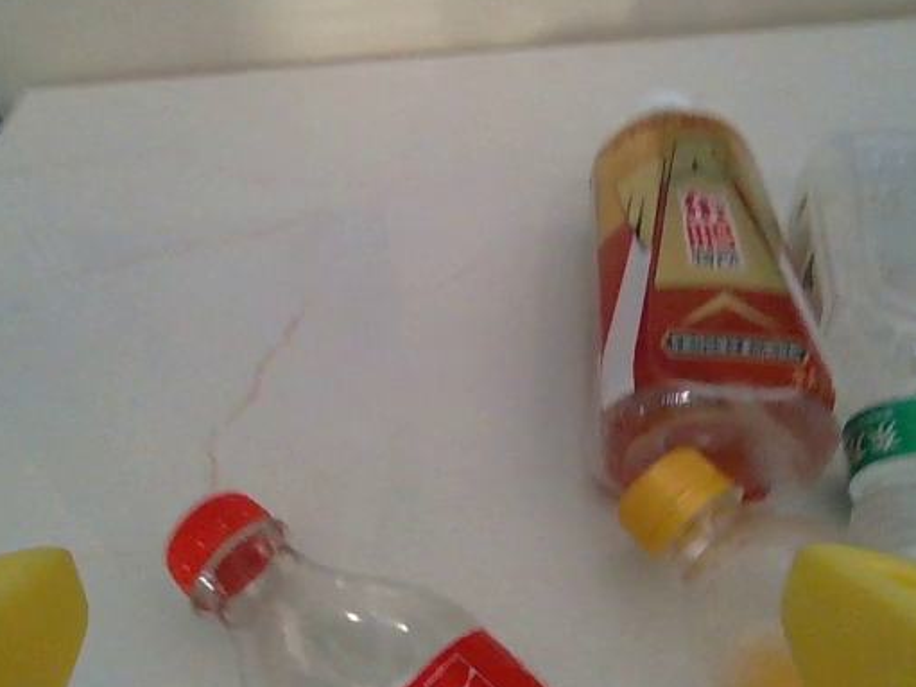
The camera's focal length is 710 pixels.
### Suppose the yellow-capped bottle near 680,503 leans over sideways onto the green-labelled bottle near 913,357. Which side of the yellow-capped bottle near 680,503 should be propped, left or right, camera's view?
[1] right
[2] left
1

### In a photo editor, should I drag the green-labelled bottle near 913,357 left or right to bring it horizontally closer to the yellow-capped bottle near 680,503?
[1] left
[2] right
1

